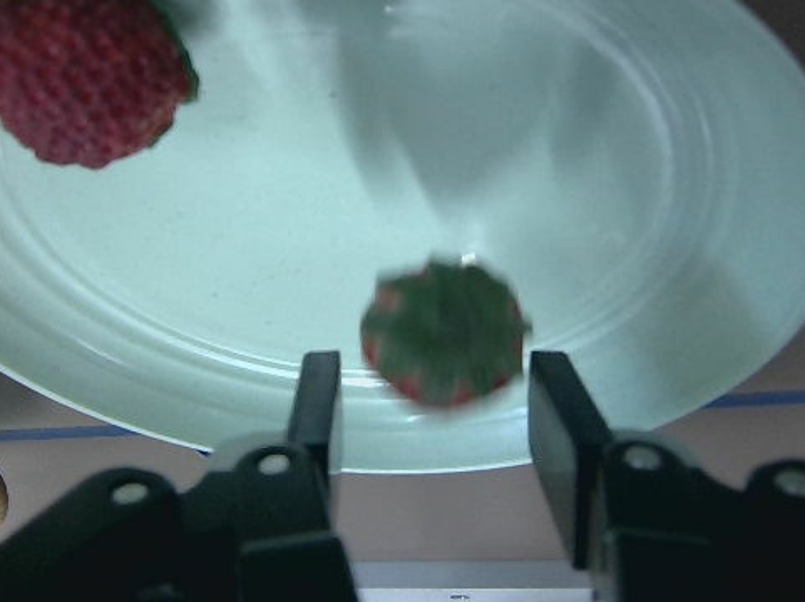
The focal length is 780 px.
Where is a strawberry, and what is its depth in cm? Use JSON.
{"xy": [84, 71], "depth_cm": 11.7}
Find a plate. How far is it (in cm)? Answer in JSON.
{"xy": [456, 67], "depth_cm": 14.1}
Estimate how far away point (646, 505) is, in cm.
9.5
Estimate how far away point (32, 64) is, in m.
0.115
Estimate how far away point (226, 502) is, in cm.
10.1
